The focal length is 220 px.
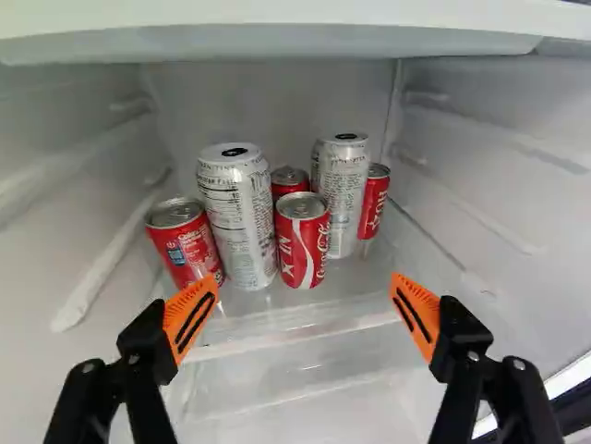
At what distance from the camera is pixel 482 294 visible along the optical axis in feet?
0.864

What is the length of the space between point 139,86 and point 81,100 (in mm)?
120

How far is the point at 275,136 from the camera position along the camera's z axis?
35.7cm

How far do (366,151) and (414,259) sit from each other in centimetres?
22.6

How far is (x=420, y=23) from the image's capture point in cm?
9.9

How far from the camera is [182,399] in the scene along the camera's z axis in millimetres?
311

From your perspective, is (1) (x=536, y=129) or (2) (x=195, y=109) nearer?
(1) (x=536, y=129)

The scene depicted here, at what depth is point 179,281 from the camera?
0.767 feet

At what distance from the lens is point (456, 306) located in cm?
12.3

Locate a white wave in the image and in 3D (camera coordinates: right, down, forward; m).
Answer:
(308, 260), at (0.005, 0.030, 0.234)

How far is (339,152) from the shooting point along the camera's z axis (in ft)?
0.728

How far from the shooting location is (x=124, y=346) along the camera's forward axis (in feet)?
0.326

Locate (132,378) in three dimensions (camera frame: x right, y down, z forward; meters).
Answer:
(-0.076, 0.064, 0.095)

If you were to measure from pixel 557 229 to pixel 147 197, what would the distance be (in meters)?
0.429

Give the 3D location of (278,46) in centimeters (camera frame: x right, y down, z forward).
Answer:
(-1.3, -9.5, 11.1)

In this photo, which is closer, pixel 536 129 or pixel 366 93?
pixel 536 129

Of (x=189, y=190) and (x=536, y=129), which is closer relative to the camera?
(x=536, y=129)

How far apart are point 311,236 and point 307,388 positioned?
10.38 inches
